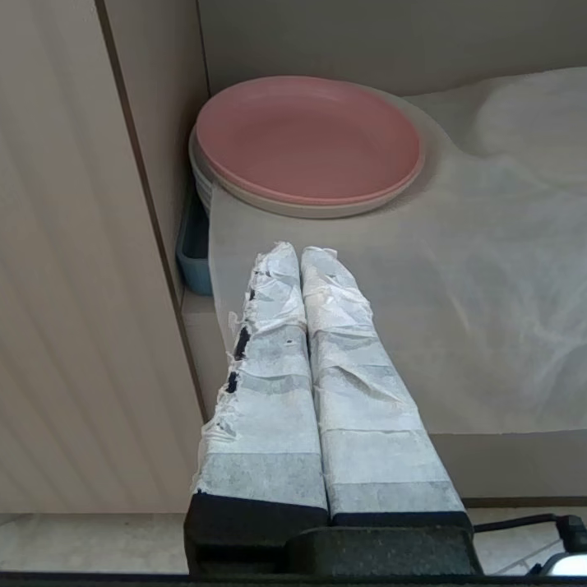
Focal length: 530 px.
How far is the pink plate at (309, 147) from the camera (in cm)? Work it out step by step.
Physical span ≈ 19.3 cm
Endpoints: (193, 132), (424, 162)
Span in the image = √((424 - 193)² + (162 - 132)²) = 233 px
Distance = focal length · physical span / span in the image = 530 · 19.3 / 233 = 43.9 cm
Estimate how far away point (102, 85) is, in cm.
28.7
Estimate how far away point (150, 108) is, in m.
0.35
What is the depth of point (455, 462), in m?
0.59
